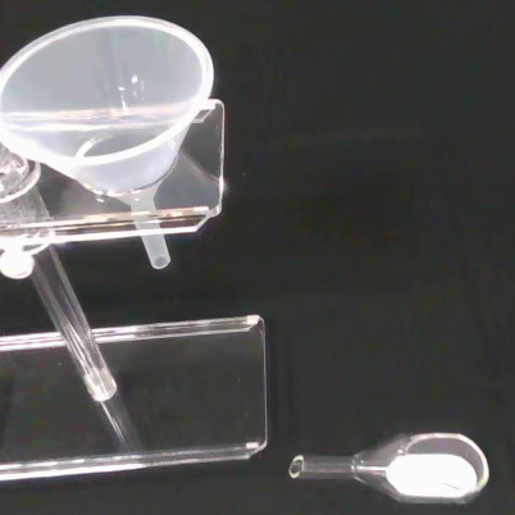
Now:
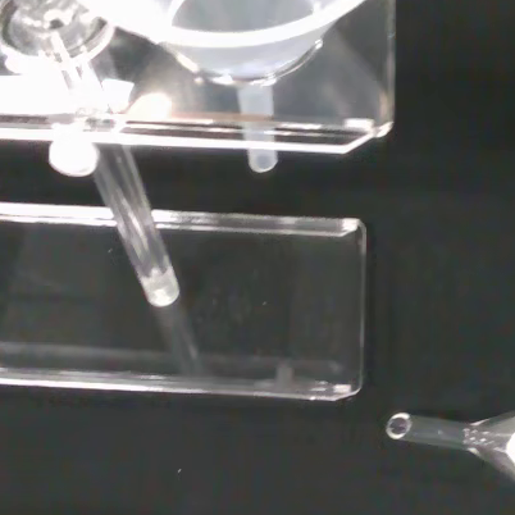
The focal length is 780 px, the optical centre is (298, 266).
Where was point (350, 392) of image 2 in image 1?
[258, 448]
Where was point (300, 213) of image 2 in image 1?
[213, 316]
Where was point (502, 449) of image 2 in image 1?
[381, 473]
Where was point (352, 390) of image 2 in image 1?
[260, 445]
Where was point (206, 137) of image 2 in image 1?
[110, 231]
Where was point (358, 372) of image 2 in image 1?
[263, 431]
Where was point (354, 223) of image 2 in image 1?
[255, 318]
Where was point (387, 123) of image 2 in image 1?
[218, 204]
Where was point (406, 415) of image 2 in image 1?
[301, 457]
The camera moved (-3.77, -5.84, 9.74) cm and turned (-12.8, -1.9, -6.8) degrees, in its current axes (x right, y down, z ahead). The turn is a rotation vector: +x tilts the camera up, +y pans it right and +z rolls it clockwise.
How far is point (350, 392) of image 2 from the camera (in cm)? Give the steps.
Match in image 1: (258, 448)
Lens distortion: small
Corrected for the turn = (258, 448) rotated by (12.8, 1.9, 6.8) degrees = (274, 267)
Shift in y = 267 - 392 = -125 px
Pixels from centre = 267 - 266 = 1 px
Depth = (focal length * move down - pixels from centre * move ahead) / shift = (780 * (-5.84) - 1 * 9.74) / (-125) = (-4555.2 - 9.74) / (-125) = -4564.94 / (-125) = 36.5 cm
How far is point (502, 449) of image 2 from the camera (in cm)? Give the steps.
Match in image 1: (381, 473)
Lens distortion: small
Corrected for the turn = (381, 473) rotated by (12.8, 1.9, 6.8) degrees = (390, 304)
Shift in y = 304 - 449 = -145 px
Pixels from centre = 304 - 266 = 38 px
Depth = (focal length * move down - pixels from centre * move ahead) / shift = (780 * (-5.84) - 38 * 9.74) / (-145) = (-4555.2 - 370.12) / (-145) = -4925.32 / (-145) = 34.0 cm
